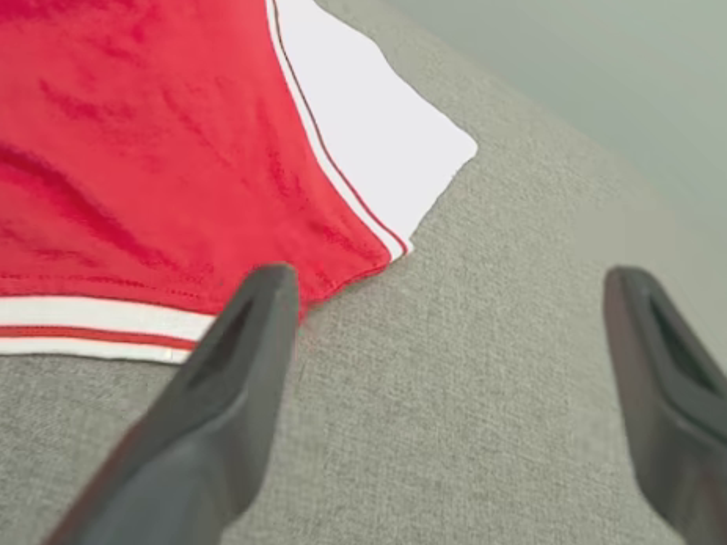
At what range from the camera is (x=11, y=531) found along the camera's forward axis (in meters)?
0.18

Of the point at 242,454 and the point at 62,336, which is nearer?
the point at 242,454

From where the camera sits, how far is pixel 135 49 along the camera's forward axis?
0.24 meters

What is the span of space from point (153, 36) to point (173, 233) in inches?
2.64

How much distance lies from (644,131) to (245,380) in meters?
0.81

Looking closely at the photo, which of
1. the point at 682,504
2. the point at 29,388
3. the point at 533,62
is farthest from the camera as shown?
the point at 533,62

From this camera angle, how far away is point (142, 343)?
0.21 metres

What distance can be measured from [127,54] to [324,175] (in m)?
0.07

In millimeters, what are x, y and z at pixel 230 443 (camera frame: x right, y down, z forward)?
(-14, 18, 82)

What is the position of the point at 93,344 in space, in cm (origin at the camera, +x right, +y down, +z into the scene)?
(-6.9, 1.9, 20.4)

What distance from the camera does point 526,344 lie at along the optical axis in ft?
1.00

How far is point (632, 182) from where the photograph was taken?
47.5 cm

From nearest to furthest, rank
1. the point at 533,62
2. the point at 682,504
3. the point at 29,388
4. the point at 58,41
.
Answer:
the point at 682,504 → the point at 29,388 → the point at 58,41 → the point at 533,62

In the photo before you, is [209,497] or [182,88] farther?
[182,88]

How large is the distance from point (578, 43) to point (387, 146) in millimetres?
498

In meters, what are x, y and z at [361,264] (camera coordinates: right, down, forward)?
(0.000, -0.003, 0.259)

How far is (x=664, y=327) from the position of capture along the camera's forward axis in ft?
0.29

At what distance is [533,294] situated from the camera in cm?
32.7

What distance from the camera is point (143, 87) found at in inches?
9.46

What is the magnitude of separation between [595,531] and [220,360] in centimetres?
22.4

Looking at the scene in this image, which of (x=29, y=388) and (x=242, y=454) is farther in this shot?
(x=29, y=388)

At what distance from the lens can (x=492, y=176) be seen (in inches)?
14.40

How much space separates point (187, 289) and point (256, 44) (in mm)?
102
